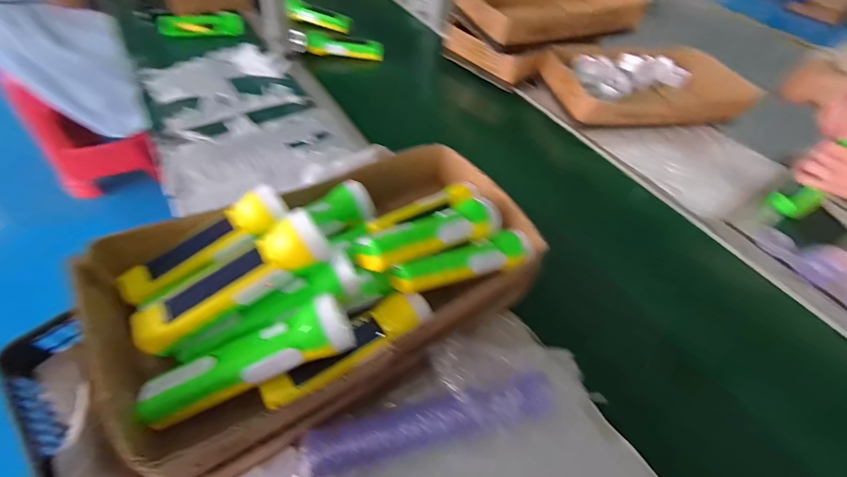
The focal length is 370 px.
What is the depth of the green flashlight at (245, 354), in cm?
30.4
